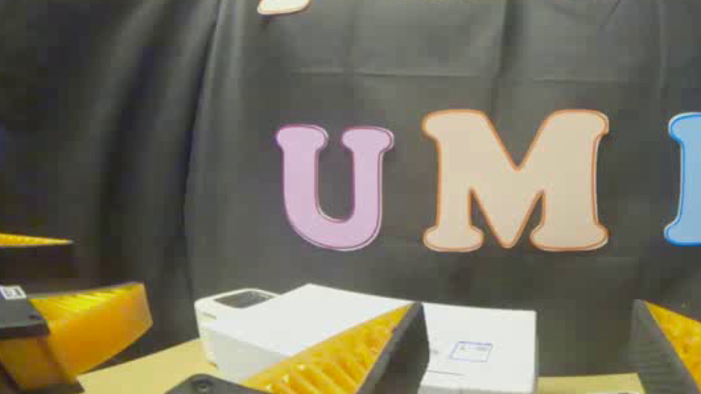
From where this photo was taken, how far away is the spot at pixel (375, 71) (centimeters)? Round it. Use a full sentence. The distance from the camera to the spot at pixel (375, 71) is 92 cm.
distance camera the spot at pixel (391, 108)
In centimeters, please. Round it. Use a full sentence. The estimated depth of the spot at pixel (391, 108) from the camera is 91 cm.
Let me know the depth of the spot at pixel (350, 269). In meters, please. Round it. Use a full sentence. The spot at pixel (350, 269) has a depth from the camera of 0.98 m.
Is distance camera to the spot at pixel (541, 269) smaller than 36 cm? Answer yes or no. no
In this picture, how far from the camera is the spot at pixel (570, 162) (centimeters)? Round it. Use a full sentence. The depth of the spot at pixel (570, 162) is 74 cm.
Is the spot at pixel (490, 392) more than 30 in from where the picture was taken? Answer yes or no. no
